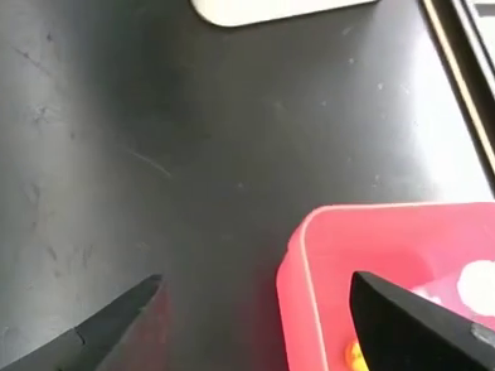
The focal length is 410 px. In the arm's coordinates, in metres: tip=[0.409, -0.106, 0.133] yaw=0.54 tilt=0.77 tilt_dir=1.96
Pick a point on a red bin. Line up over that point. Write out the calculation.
Red bin: pixel (383, 245)
Where the gripper would land: (213, 346)
Offset right in the image ≈ 0.101 m
Offset up in the image ≈ 0.060 m
Image right, in the arm's axes = (cos(yaw), sin(yaw)) = (cos(0.54), sin(0.54)) = (0.858, 0.514)
Image up, in the arm's axes = (-sin(yaw), cos(yaw)) = (-0.514, 0.858)
Move = offset right × image right + offset up × image up = 0.101 × (0.858, 0.514) + 0.060 × (-0.514, 0.858) = (0.056, 0.103) m
New position = tip + move = (0.409, -0.106) + (0.056, 0.103) = (0.465, -0.003) m
Length of the move = √(0.056² + 0.103²) = 0.117 m
Lined up before moving (within 0.02 m)? 0.117 ≥ 0.02, so no
